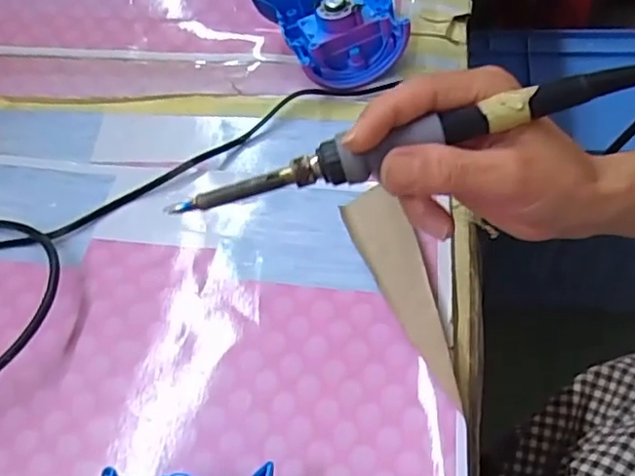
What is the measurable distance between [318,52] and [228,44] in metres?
0.093

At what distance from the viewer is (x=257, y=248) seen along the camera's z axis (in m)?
0.389

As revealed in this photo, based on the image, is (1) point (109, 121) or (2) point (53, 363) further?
(1) point (109, 121)

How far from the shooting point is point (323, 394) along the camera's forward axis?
33.9 cm

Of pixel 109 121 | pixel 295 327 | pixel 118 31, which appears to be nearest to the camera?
pixel 295 327

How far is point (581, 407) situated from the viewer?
0.481 metres

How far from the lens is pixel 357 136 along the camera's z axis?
0.810ft

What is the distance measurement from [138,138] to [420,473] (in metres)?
0.292

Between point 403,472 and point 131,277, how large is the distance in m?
0.201

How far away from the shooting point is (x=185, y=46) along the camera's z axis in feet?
1.630

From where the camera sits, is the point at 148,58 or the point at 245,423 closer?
the point at 245,423

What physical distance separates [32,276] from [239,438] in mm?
172

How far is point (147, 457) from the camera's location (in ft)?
1.106

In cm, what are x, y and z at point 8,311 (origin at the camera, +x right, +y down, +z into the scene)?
(-18.5, 4.4, 39.7)

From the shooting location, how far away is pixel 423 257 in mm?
353

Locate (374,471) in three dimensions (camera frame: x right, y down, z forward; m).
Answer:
(0.030, 0.120, 0.318)

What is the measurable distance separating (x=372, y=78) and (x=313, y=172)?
20.3cm

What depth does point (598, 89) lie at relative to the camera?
0.837 feet

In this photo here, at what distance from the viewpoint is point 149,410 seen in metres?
0.350

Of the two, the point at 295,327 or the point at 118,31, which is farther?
the point at 118,31

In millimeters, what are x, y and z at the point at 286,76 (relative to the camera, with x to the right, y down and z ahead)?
(-22, -119, 462)

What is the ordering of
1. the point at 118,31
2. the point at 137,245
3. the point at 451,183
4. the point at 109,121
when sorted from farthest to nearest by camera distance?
1. the point at 118,31
2. the point at 109,121
3. the point at 137,245
4. the point at 451,183

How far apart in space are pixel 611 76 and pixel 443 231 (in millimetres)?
99
